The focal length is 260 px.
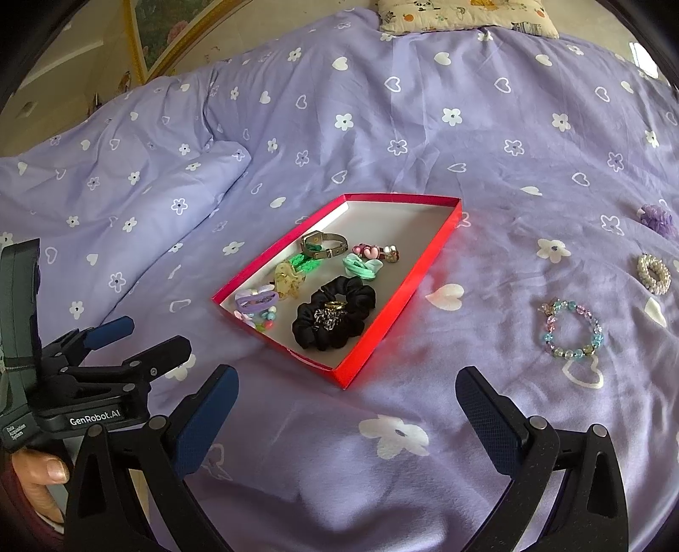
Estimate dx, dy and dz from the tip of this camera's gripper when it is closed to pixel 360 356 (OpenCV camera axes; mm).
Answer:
(11, 12, 59)

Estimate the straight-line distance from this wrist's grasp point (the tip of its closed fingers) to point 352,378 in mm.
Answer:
65

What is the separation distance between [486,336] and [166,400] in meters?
0.292

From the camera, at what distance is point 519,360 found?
0.154 metres

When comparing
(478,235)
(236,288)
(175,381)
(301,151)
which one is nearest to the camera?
(175,381)

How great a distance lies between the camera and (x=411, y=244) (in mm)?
309

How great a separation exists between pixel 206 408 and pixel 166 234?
2.019 feet

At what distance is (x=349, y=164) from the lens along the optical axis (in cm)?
50.5

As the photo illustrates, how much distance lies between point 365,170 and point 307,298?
33.2cm

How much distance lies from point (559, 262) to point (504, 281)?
0.074 m

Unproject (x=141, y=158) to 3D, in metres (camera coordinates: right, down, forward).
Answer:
(-0.622, -0.408, 0.540)

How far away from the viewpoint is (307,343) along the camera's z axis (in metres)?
0.214

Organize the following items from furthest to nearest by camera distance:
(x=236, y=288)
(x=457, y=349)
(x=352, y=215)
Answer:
(x=352, y=215) → (x=236, y=288) → (x=457, y=349)

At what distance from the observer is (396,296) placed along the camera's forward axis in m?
0.212

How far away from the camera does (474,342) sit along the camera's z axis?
0.179m

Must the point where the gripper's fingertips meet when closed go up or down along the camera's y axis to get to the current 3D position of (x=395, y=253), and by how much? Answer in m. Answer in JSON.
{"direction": "up", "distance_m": 0.078}

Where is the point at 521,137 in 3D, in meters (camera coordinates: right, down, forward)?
(0.350, -0.304, 0.361)

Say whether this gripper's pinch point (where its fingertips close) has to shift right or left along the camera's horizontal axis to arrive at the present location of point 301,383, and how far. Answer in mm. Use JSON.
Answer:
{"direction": "left", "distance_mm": 34}

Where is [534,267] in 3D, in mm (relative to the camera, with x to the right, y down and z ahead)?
(194, -24, 215)

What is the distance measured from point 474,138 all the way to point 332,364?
49.4 cm

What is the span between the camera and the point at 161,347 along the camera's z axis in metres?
0.130

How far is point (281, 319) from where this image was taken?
27.0 centimetres

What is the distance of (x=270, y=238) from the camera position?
0.422 m

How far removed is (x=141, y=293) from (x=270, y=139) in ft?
1.701

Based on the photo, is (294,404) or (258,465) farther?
(294,404)

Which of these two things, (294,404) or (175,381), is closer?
(294,404)
